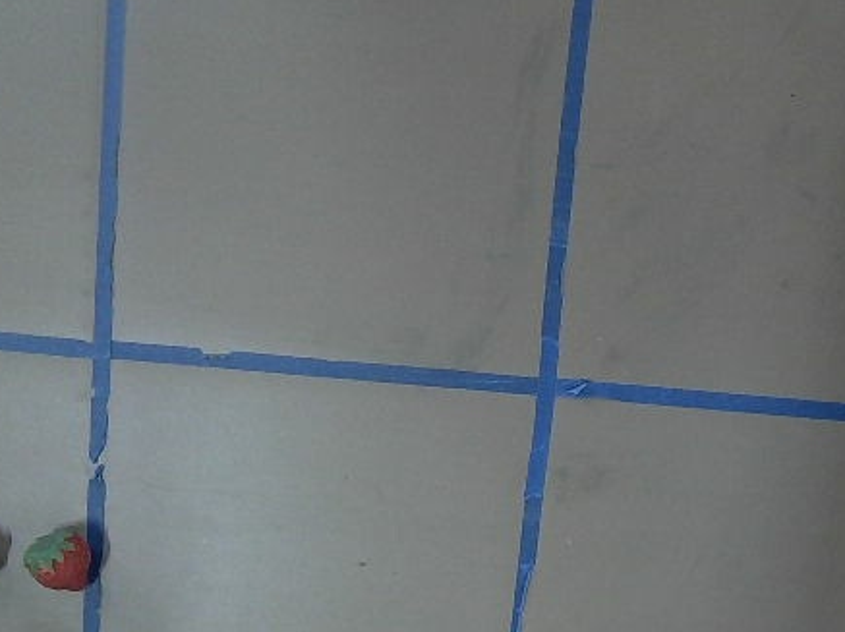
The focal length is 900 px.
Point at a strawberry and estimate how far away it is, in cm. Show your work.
Location: (60, 555)
Opposite edges: (24, 559), (89, 559)
Span in the image = 89 - 24 = 65 px
True span: about 3.3 cm
Distance = focal length * true span / span in the image = 900 * 3.3 / 65 = 45.7 cm
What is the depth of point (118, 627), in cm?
51.2
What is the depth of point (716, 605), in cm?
51.1
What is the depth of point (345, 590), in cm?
51.0
